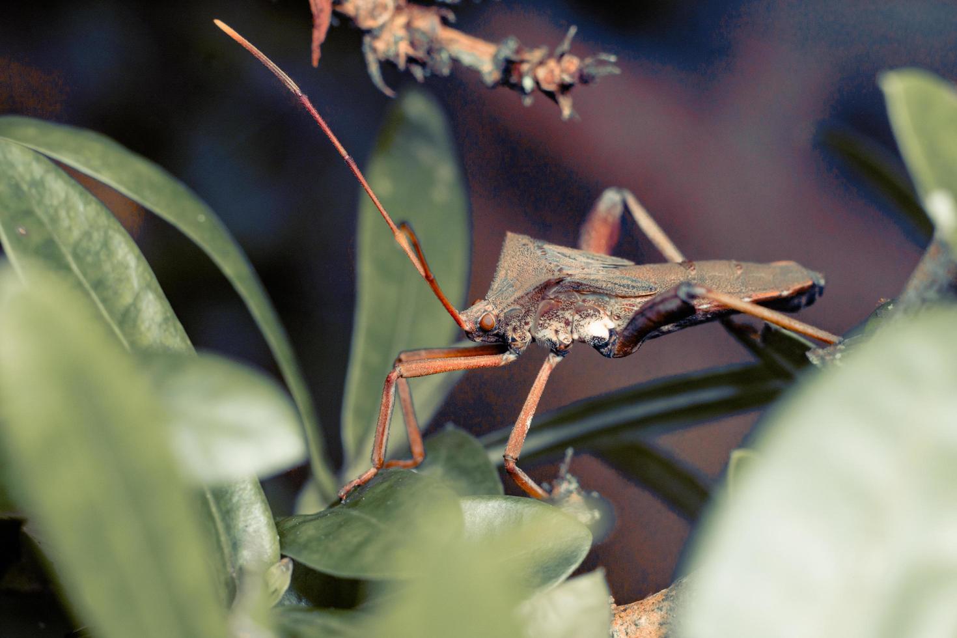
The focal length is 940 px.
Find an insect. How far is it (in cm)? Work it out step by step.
Position in the image: (569, 303)
Endpoints: (445, 307), (823, 288)
Apparent size = sqrt((823 - 445)**2 + (307 - 288)**2) = 378 px
Actual size ~ 2.2 cm
Distance = focal length * actual size / apparent size = 940 * 2.2 / 378 = 5.5 cm
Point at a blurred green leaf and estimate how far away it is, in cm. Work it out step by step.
Position in the image: (390, 273)
Endpoints: (364, 469), (428, 96)
Apparent size = sqrt((428 - 364)**2 + (469 - 96)**2) = 378 px
Actual size ~ 2.4 cm
Distance = focal length * actual size / apparent size = 940 * 2.4 / 378 = 6.0 cm
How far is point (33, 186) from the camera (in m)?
0.039
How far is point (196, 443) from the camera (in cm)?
3.5
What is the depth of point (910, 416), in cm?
2.8
